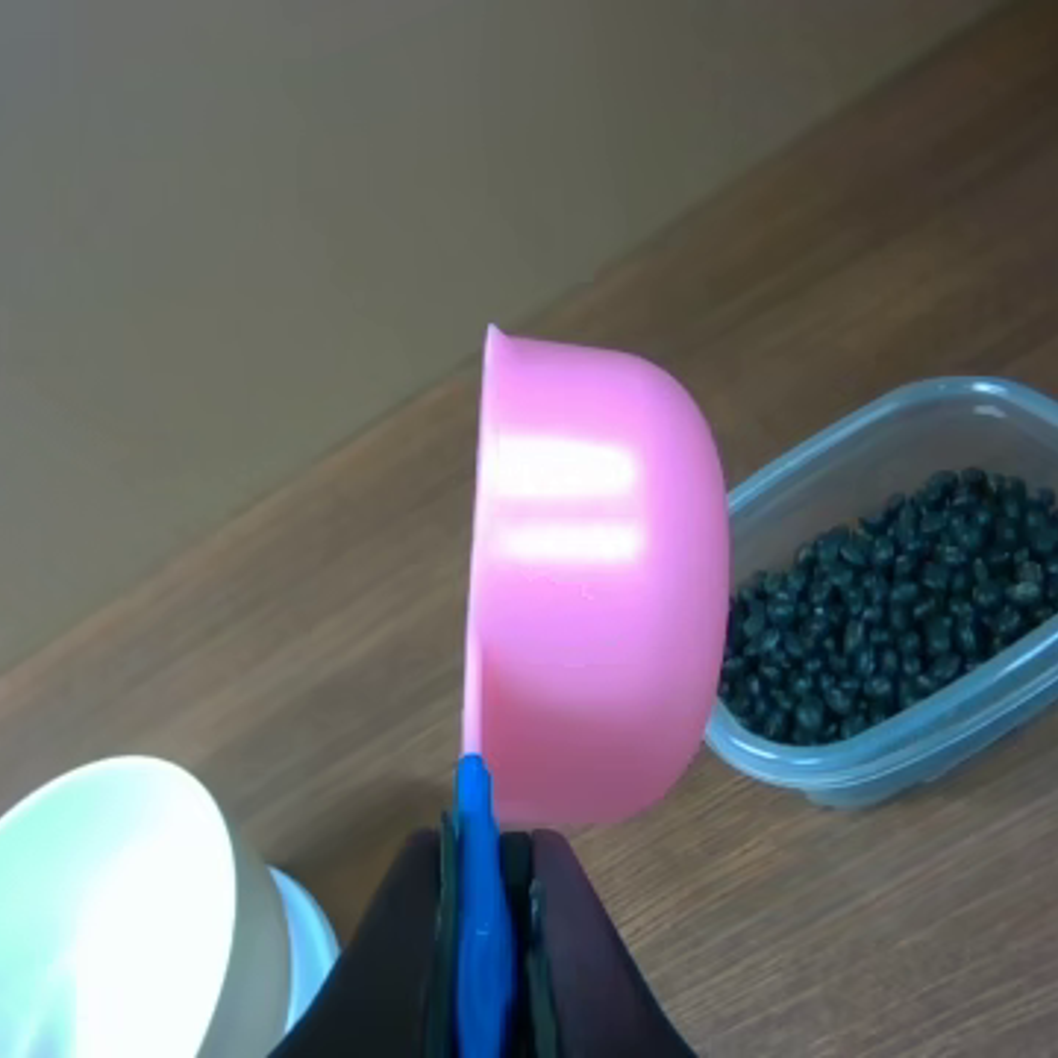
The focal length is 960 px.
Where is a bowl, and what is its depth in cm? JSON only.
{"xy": [947, 424], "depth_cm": 34.9}
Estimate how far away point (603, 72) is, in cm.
54.4
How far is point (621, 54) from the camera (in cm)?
54.1
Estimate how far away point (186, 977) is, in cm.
37.5
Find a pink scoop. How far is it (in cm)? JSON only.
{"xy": [601, 515], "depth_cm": 10.2}
